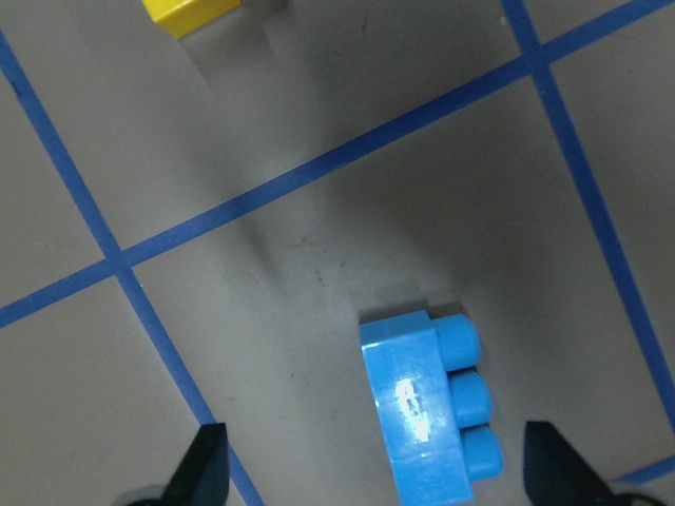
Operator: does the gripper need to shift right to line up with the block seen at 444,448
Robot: yes
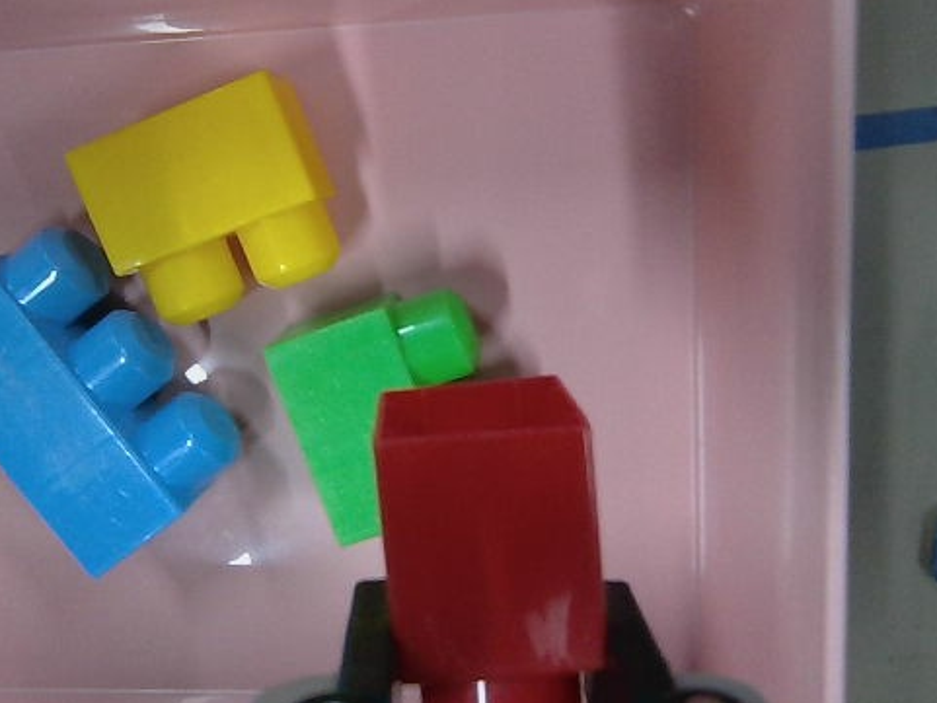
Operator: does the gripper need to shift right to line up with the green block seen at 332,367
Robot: no
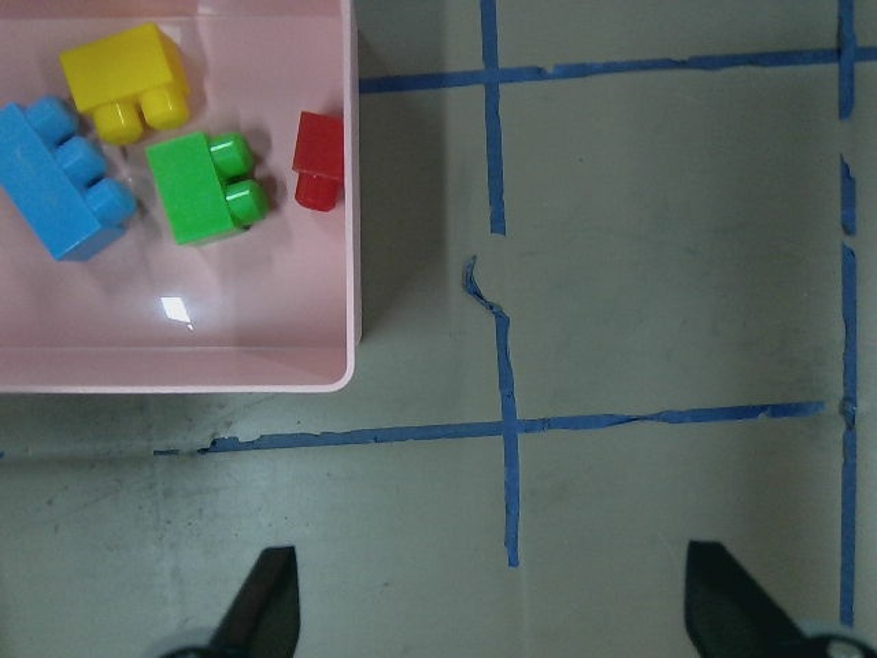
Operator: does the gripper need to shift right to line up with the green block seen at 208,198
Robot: no
